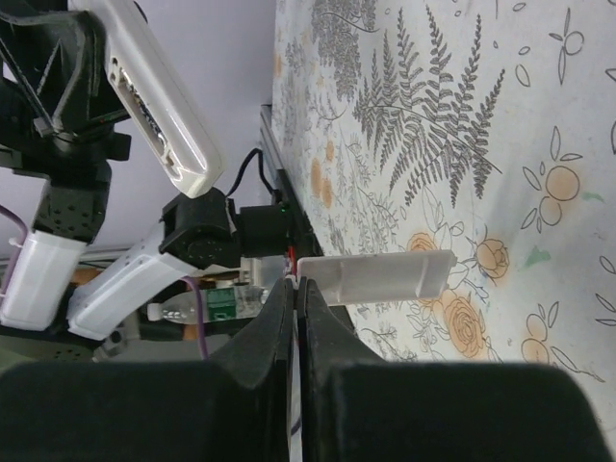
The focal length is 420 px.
Which one is closer to the lens, the point at (116,278) or the point at (378,64), in this image?
Options: the point at (116,278) | the point at (378,64)
the point at (378,64)
Estimate how far from the lens the point at (538,89) is.
Options: 0.273 m | 0.070 m | 0.036 m | 0.139 m
0.139 m
Okay, how far behind the point at (63,214) does the point at (278,111) sit?
Options: 0.079 m | 0.128 m | 0.049 m | 0.206 m
0.206 m
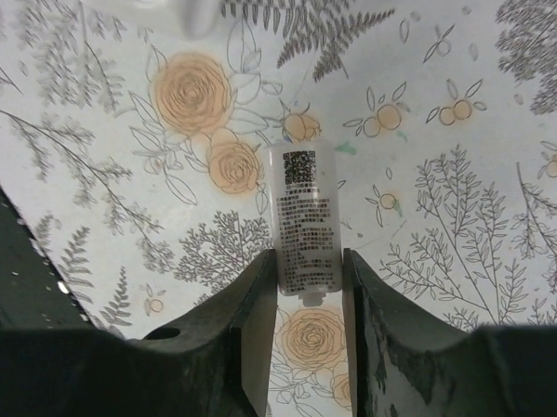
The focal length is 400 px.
Which one is closer to the lens, the point at (550,140) or the point at (358,357), in this image?
Options: the point at (358,357) | the point at (550,140)
the point at (358,357)
Estimate how far from the lens the point at (348,77) is.
Options: 0.115 m | 0.195 m
0.195 m
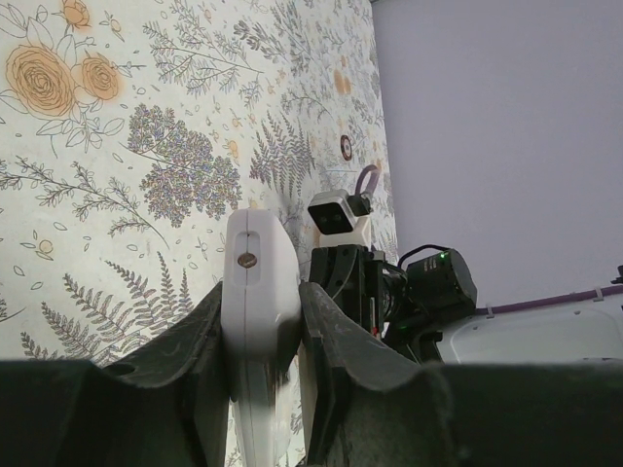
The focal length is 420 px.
Which one is closer to the lens, the point at (248,232) or the point at (16,151), in this image?
Options: the point at (16,151) | the point at (248,232)
the point at (248,232)
Estimate how far from the lens the point at (238,103) is.
Options: 1.214 m | 0.395 m | 2.128 m | 0.693 m
0.395 m
